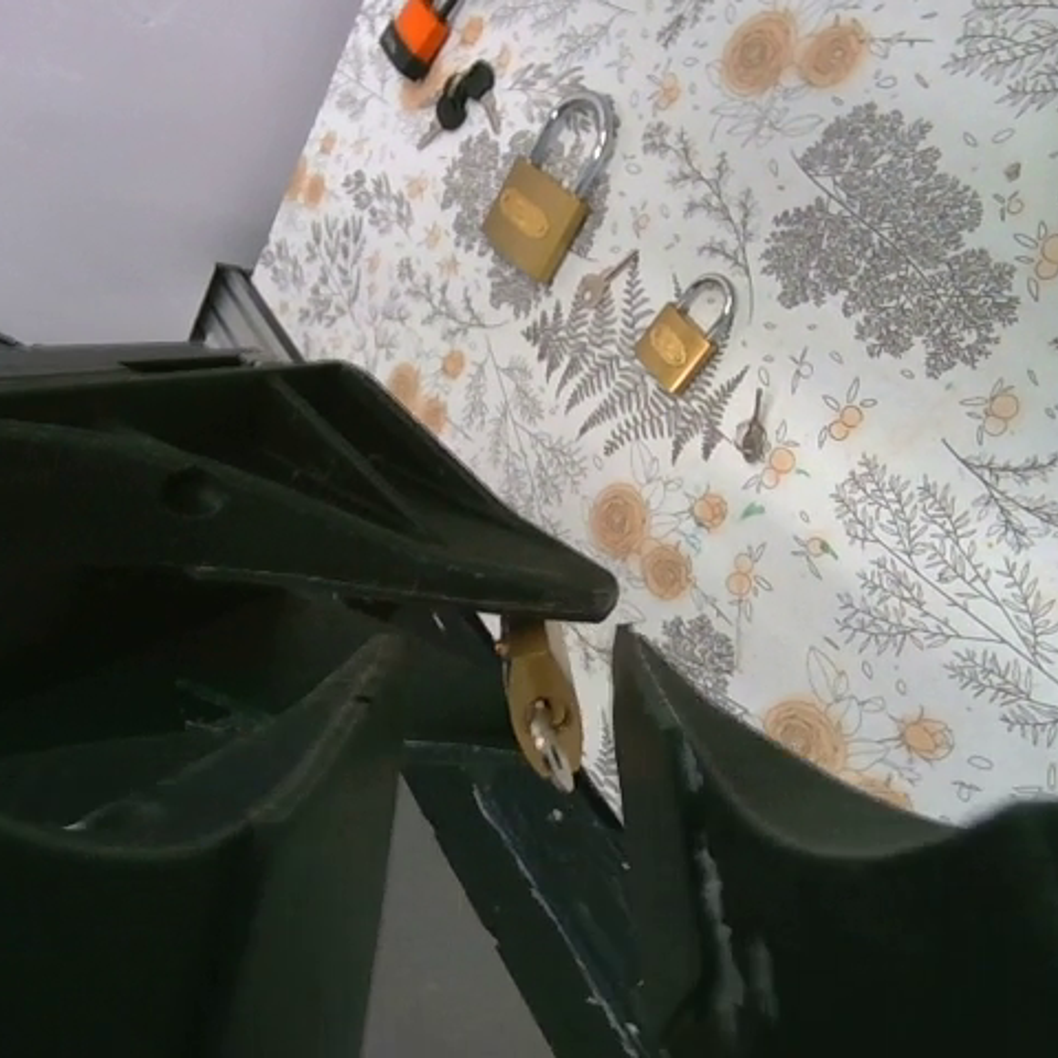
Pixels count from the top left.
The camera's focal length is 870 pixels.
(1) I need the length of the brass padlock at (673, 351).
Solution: 56 mm
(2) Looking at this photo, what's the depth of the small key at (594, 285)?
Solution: 481 mm
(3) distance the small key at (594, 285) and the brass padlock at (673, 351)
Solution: 79 mm
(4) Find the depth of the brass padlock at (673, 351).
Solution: 429 mm
